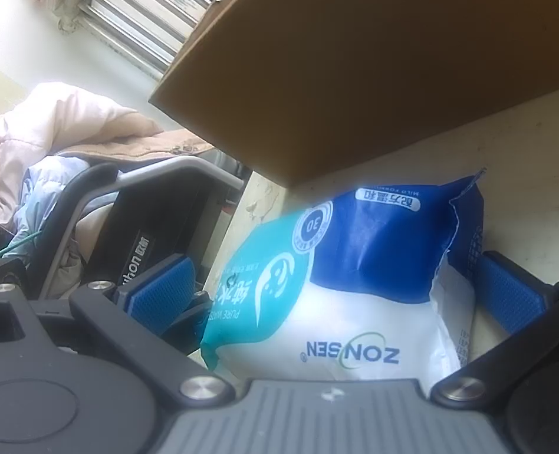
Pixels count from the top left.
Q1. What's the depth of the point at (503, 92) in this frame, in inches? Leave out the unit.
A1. 7

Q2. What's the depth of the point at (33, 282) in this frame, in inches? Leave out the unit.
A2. 20

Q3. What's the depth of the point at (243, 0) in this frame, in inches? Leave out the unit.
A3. 7

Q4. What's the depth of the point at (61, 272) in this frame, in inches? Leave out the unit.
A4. 22

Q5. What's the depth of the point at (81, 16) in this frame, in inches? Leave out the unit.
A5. 57

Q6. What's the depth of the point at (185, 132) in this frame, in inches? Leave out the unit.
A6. 36

